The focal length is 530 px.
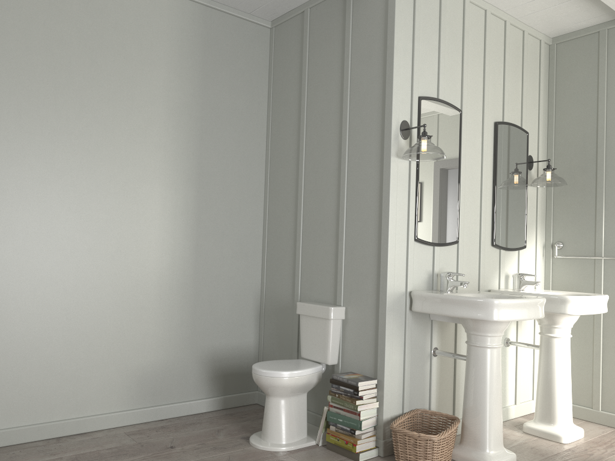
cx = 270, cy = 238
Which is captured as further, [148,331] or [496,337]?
[148,331]

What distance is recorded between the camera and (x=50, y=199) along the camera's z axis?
2978 millimetres

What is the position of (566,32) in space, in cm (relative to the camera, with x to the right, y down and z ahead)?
(218, -151, 390)

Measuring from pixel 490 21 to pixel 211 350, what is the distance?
2877 millimetres

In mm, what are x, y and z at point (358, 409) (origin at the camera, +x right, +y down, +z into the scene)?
(465, 900, 2793)

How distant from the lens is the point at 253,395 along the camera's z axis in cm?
378

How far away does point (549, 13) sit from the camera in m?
3.60

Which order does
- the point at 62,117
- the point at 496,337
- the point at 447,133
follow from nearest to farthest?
the point at 496,337, the point at 62,117, the point at 447,133

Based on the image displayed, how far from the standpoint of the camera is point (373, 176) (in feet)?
9.95

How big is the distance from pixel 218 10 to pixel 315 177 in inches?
53.2

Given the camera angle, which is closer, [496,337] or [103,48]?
[496,337]

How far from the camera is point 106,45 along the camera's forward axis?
125 inches

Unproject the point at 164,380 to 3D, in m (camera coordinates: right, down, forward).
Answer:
(-0.68, 0.91, 3.39)

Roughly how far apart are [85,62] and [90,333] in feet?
5.20

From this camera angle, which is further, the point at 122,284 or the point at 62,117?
the point at 122,284

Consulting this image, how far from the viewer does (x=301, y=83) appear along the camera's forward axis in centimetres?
357

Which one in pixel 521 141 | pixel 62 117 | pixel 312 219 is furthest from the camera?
pixel 521 141

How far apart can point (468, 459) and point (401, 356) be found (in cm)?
62

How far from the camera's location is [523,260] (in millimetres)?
3781

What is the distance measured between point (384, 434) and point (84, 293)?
187cm

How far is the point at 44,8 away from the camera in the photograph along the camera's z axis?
296 centimetres

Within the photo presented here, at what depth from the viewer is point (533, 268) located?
3.87m

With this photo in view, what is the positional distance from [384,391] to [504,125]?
6.59ft
